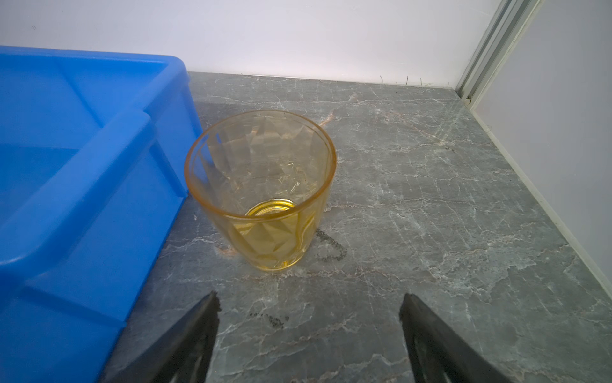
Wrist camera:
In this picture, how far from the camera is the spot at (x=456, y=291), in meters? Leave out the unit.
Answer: 0.168
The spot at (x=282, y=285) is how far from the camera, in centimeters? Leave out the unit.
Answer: 16.5
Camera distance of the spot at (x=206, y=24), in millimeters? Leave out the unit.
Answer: 361
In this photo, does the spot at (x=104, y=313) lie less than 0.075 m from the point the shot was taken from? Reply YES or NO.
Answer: NO
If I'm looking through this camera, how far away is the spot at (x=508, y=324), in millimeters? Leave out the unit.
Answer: 156
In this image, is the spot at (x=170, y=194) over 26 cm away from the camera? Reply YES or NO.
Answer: NO
